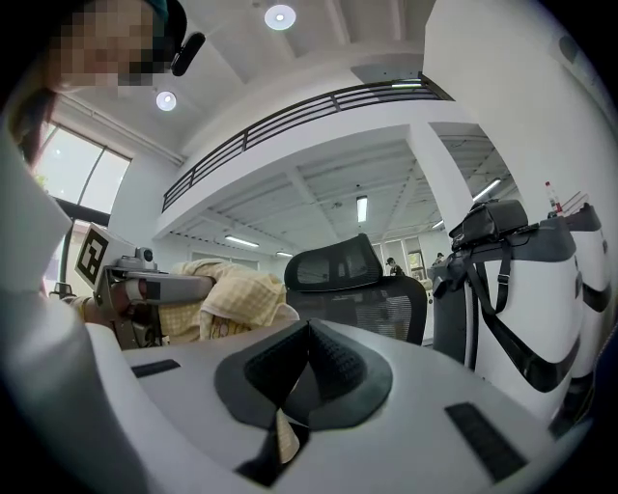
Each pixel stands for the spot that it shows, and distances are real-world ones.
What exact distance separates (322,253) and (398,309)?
0.974 feet

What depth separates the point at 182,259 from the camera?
332.3 centimetres

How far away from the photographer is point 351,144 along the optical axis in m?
1.32

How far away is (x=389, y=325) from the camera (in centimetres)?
32.4

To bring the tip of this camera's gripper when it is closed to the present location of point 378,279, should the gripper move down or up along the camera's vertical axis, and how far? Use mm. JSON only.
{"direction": "down", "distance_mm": 28}

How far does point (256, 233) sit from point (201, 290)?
160.75 inches

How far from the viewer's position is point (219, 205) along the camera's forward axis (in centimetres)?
248.6

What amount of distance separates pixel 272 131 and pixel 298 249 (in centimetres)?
419.9

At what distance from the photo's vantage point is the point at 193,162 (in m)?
2.84

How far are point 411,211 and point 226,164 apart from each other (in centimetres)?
463.3

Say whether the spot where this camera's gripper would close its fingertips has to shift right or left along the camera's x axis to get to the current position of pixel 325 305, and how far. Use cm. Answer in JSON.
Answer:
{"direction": "right", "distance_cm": 5.6}

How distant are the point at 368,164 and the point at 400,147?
0.53 metres

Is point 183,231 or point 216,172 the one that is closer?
point 216,172

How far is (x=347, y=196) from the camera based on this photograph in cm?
270.6

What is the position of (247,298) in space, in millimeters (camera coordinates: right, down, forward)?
(-55, 44, 118)

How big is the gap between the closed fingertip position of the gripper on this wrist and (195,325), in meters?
0.12

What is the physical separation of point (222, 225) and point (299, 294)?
3.10 meters

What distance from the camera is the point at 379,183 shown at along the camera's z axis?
8.035 feet

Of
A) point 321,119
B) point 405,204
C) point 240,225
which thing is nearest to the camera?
point 321,119

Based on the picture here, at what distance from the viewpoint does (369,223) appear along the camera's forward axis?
4327 millimetres

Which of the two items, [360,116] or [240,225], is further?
[240,225]

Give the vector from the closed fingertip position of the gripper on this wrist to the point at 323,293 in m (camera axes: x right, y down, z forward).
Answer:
(0.051, 0.100, 0.368)

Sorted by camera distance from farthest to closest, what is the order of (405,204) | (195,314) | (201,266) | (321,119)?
(405,204)
(321,119)
(201,266)
(195,314)

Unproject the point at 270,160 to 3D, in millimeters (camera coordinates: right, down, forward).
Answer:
(-449, -985, 1464)

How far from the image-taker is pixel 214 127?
2538 mm

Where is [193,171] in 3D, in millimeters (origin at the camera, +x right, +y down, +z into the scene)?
(-2540, -1671, 2438)
